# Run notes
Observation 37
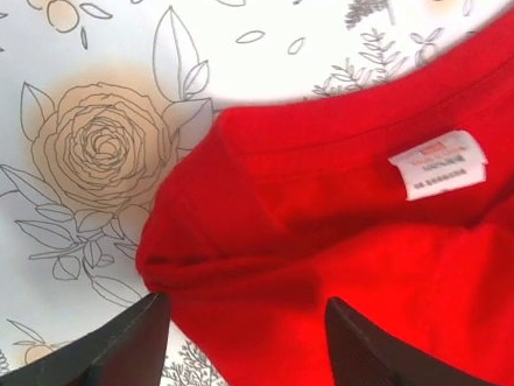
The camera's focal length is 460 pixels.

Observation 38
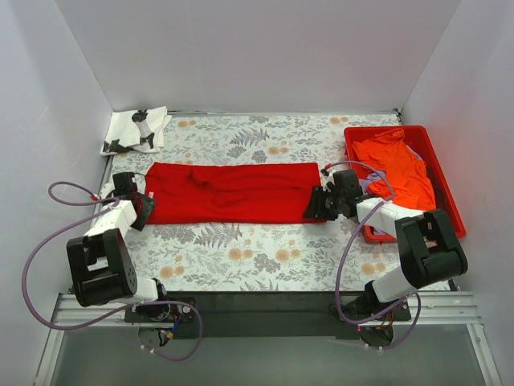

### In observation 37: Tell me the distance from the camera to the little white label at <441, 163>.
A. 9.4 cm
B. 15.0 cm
B

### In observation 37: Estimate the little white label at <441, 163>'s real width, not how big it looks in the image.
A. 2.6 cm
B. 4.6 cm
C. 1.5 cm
A

